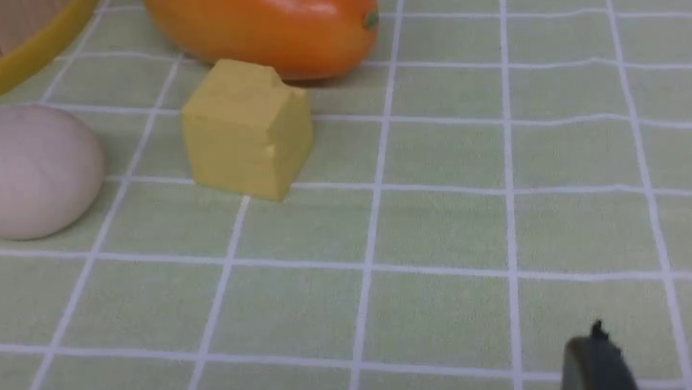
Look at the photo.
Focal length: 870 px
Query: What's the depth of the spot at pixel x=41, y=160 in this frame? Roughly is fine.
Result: 30 cm.
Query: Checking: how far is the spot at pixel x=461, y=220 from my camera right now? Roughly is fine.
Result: 31 cm.
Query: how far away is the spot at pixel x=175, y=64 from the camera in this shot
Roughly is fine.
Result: 39 cm.
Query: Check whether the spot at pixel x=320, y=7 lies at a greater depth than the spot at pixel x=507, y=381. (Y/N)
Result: Y.
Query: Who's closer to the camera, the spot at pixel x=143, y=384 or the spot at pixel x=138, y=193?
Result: The spot at pixel x=143, y=384.
